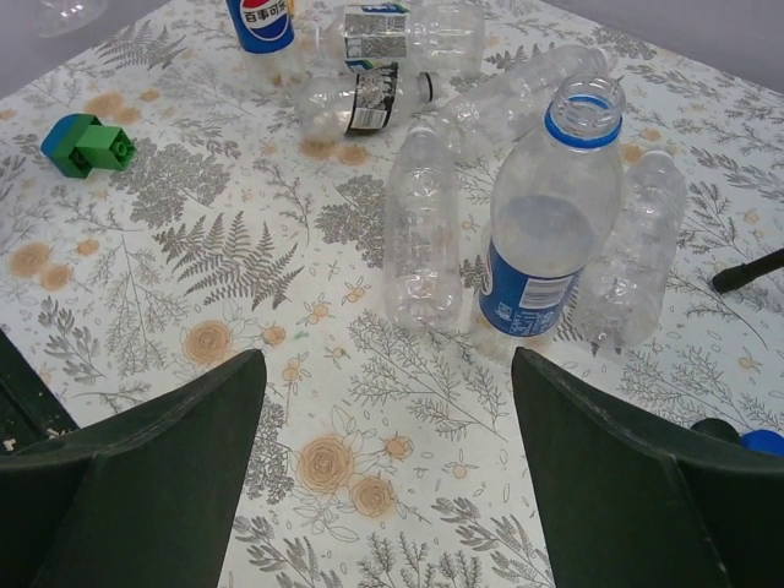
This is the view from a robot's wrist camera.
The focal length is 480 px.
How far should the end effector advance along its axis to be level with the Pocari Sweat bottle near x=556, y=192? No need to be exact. The Pocari Sweat bottle near x=556, y=192: 9 cm.
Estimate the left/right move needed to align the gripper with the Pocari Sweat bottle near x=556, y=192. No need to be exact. About 7 cm right, I think.
